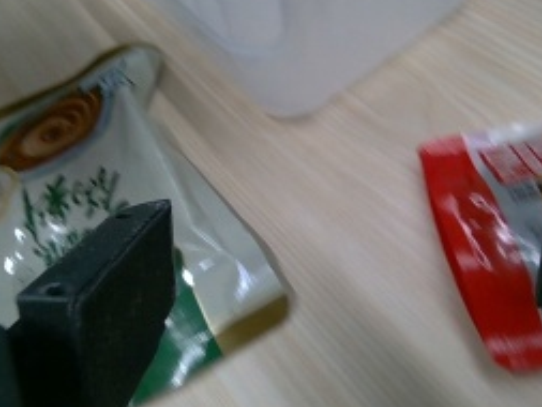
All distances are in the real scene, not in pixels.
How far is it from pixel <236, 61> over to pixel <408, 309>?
approximately 11.8 cm
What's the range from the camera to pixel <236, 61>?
approximately 19.1 cm
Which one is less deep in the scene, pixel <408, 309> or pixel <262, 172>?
pixel <408, 309>
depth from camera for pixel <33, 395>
approximately 6.7 cm
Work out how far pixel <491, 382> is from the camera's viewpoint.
approximately 14.7 cm
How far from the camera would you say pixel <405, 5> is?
approximately 20.0 cm
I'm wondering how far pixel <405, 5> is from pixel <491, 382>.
approximately 15.6 cm
